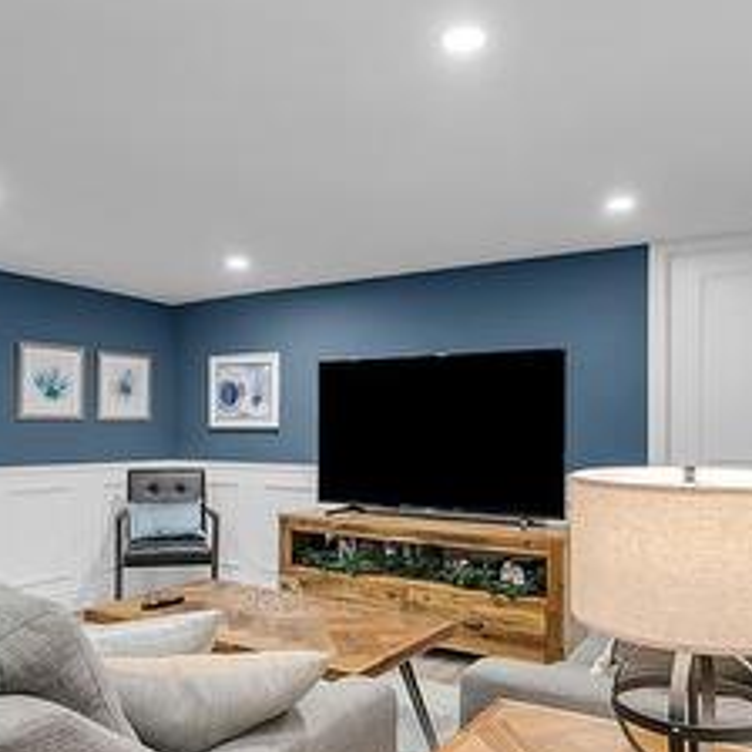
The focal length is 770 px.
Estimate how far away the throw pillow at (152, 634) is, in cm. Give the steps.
Endpoints: (86, 636), (220, 627)
Actual span ≈ 27.9 cm
Apparent span = √((220 - 86)² + (636 - 627)²) = 134 px
Depth = focal length × actual span / apparent span = 770 × 27.9 / 134 = 160.3 cm
